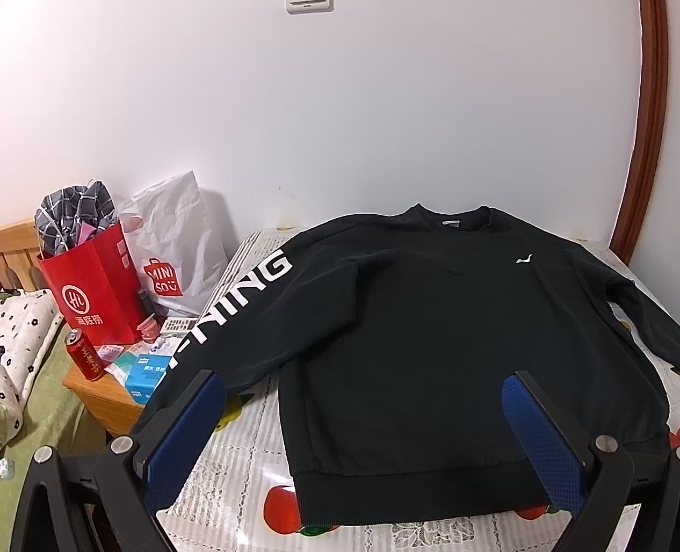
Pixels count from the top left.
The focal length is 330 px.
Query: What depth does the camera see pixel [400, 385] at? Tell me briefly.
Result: The z-distance from the camera to pixel [400, 385] is 14.5 inches.
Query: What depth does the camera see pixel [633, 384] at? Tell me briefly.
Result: The z-distance from the camera to pixel [633, 384] is 11.6 inches.
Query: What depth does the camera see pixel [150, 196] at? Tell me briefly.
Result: The z-distance from the camera to pixel [150, 196] is 22.9 inches.
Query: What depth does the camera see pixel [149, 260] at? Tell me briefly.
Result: The z-distance from the camera to pixel [149, 260] is 25.6 inches.
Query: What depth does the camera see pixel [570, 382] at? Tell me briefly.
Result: The z-distance from the camera to pixel [570, 382] is 12.8 inches.
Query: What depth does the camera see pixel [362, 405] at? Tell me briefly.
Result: The z-distance from the camera to pixel [362, 405] is 13.7 inches.
